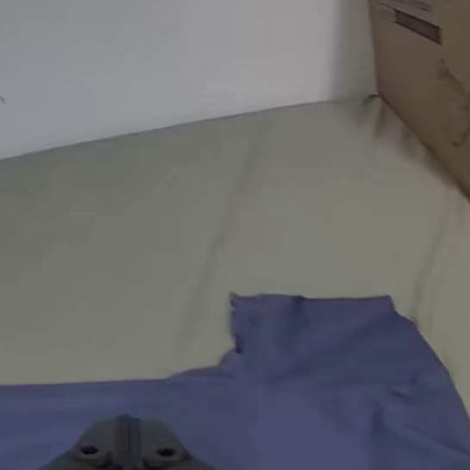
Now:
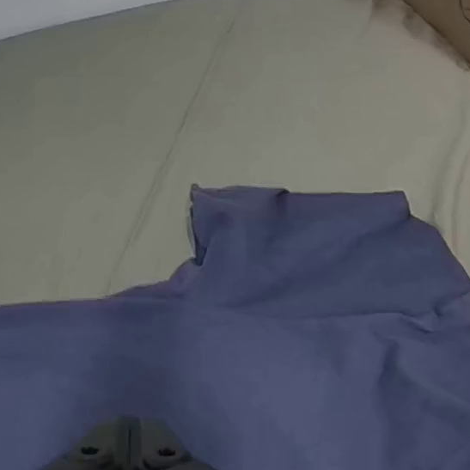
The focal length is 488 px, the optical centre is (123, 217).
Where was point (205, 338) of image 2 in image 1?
[243, 405]
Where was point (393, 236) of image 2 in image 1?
[382, 328]
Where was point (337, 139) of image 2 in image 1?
[341, 253]
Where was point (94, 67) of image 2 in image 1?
[139, 184]
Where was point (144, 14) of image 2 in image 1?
[178, 133]
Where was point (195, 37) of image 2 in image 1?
[224, 159]
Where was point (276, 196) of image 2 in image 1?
[294, 301]
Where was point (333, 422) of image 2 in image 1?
[336, 459]
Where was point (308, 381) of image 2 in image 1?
[317, 432]
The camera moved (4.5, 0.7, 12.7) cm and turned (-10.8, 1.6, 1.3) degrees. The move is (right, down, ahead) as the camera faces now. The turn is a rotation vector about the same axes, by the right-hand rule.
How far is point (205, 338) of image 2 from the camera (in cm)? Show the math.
Match in image 1: (243, 405)
Lens distortion: too large to triangulate
Depth ≈ 31.0 cm
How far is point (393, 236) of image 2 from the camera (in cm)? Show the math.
Match in image 1: (382, 328)
Lens distortion: too large to triangulate
Depth ≈ 31.9 cm
